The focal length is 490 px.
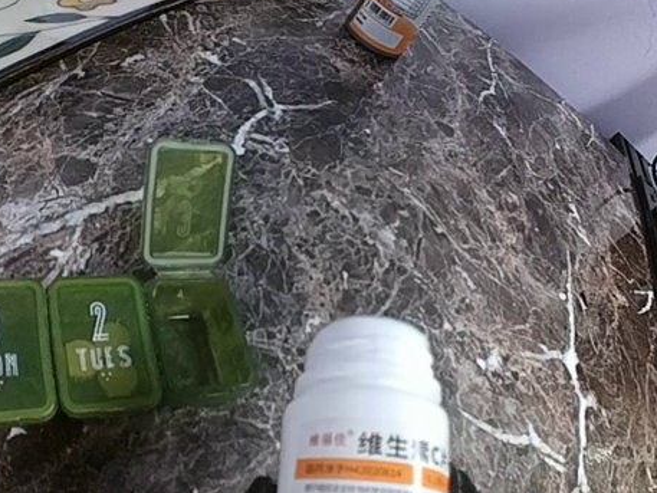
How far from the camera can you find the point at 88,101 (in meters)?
0.196

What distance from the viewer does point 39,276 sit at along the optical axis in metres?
0.146

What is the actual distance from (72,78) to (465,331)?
0.724 feet

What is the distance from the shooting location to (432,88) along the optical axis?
1.193ft

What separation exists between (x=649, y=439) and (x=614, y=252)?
0.172m

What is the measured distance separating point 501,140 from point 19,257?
1.128 ft

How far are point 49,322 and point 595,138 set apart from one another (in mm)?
593

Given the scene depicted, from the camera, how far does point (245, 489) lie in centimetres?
14.1

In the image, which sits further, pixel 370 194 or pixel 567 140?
pixel 567 140

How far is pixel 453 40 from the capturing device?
0.461 meters

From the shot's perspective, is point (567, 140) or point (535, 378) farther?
point (567, 140)

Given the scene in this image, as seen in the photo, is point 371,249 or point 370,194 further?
point 370,194

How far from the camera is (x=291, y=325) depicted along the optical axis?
7.29 inches

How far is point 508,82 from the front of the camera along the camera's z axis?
467mm

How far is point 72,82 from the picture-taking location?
0.197 meters

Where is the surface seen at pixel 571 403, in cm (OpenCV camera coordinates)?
(13.0, 8.6, 23.5)

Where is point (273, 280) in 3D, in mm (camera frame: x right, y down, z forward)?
(-21, 14, 193)
